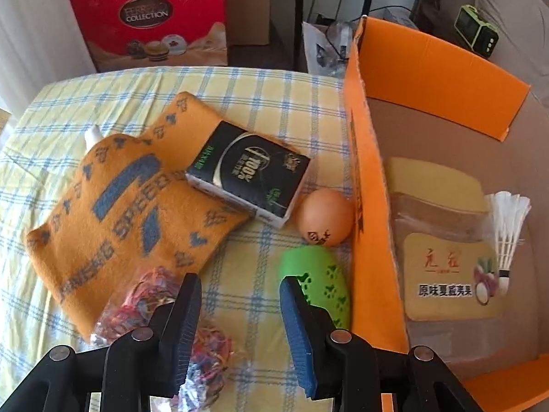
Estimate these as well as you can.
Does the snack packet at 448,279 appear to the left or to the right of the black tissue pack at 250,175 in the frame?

Right.

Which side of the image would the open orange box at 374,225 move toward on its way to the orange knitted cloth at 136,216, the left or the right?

Left.

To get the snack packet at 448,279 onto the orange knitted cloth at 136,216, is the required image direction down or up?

Up.

